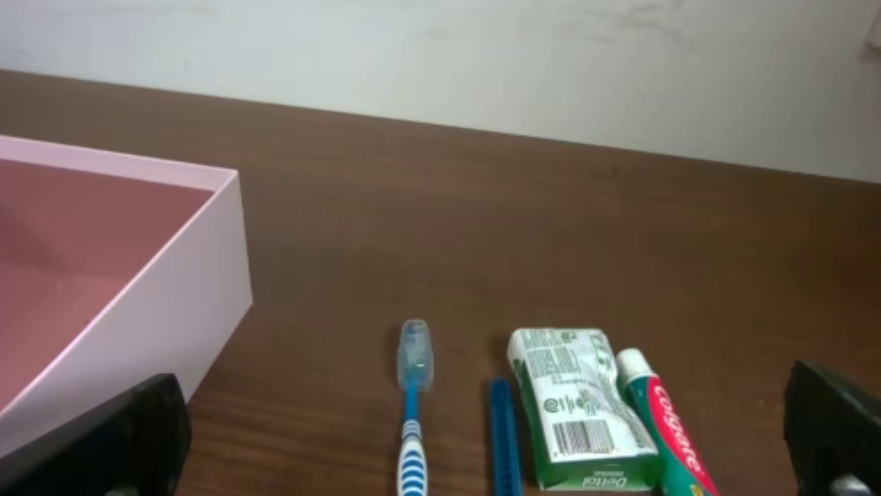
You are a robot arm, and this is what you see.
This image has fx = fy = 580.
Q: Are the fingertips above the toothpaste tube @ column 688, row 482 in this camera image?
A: yes
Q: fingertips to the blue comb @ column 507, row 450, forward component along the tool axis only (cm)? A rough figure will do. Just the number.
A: 12
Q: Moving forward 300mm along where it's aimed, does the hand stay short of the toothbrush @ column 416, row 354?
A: no
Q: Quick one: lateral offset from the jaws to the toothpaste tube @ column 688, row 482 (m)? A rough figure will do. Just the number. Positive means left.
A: -0.10
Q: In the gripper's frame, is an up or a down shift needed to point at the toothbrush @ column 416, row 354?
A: down
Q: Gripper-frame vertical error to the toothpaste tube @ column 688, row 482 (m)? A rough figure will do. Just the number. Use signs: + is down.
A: 0.15
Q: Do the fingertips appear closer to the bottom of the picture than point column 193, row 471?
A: no
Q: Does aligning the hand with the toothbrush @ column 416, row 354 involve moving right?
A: no
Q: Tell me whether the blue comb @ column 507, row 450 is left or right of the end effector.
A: right
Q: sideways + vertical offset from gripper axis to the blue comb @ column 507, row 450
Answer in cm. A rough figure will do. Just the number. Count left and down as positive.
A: [-2, 15]
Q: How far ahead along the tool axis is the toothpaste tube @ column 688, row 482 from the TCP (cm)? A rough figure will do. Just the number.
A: 11
